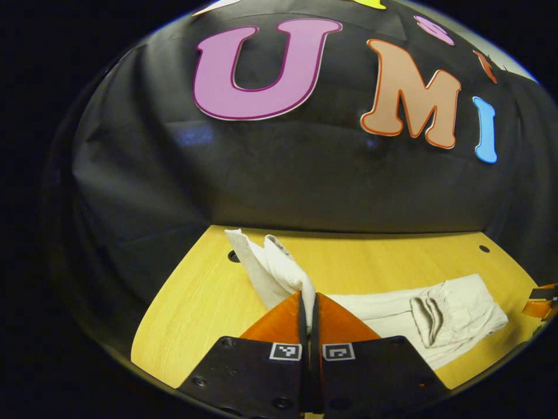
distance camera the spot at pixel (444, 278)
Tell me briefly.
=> Maybe 296 mm.
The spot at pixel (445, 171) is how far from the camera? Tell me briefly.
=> Looks like 355 mm.
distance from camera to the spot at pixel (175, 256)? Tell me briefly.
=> It's roughly 555 mm from the lens.
